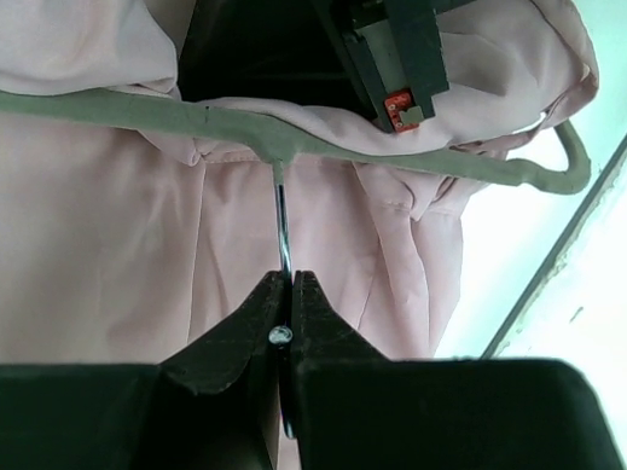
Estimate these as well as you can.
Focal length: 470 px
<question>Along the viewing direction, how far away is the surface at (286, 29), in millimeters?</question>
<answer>~144 millimeters.</answer>
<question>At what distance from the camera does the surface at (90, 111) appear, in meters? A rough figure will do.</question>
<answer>~0.14 meters.</answer>
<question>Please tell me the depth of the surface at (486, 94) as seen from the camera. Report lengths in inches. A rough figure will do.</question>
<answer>~6 inches.</answer>
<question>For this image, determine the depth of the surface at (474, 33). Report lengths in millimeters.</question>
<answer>~164 millimeters.</answer>
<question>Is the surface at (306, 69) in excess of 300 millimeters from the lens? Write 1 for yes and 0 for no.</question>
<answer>0</answer>
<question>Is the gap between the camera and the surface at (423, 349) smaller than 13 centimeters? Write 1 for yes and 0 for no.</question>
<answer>0</answer>
